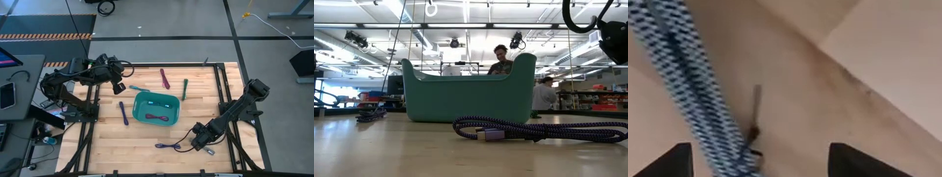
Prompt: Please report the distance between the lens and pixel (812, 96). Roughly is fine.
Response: Roughly 14 cm from the viewpoint.

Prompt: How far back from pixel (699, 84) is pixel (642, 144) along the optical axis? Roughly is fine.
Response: Pixel (642, 144) is 3 cm farther back.

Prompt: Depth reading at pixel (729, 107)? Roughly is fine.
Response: 14 cm from the camera.

